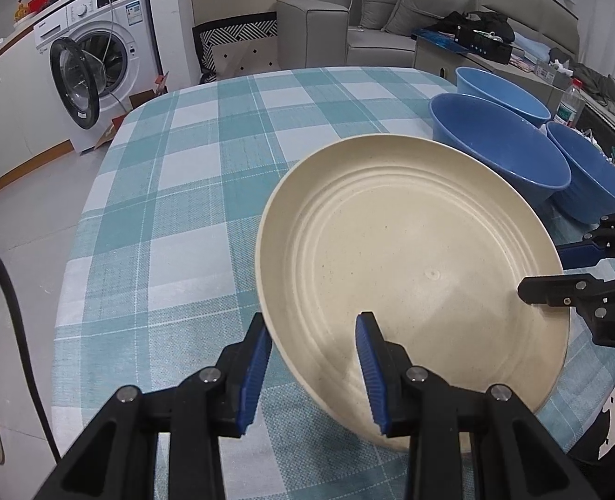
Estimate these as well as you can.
The depth of the surface at (434,190) is 18.7cm.
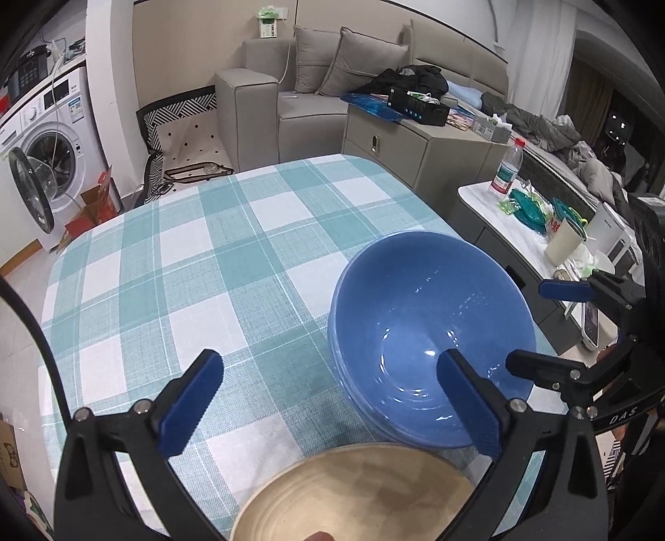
The depth of the surface at (180,147) is 135.4cm.
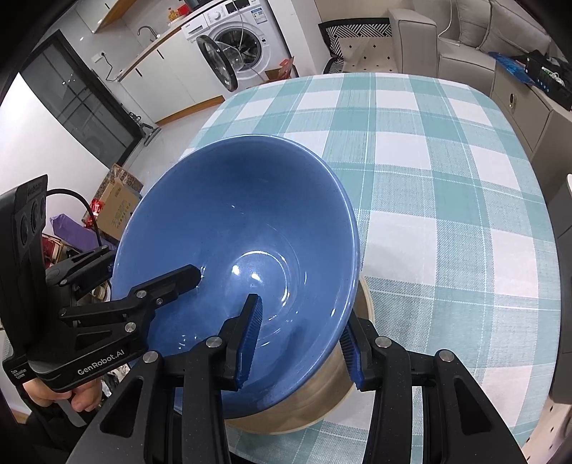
The depth of the surface at (240,420) is 14.2cm.
